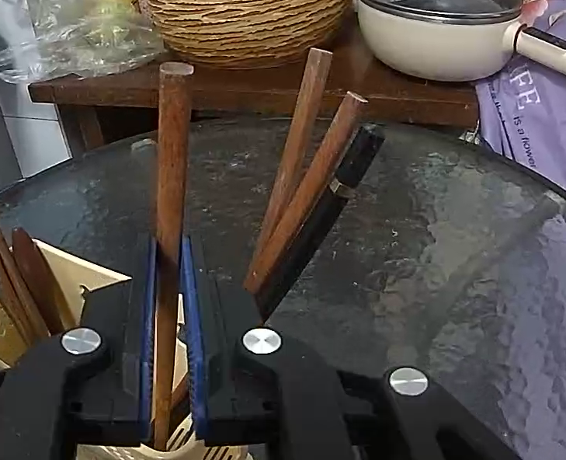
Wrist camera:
Is the spot at pixel (355, 347) located more distant from the camera compared to the spot at pixel (112, 163)? Reply YES or NO. -> NO
depth from camera for the spot at pixel (37, 182)
Measure in cm. Just the number. -> 53.7
Depth of the spot at pixel (48, 383) from the viewer in cm? Just the number. -> 6.8
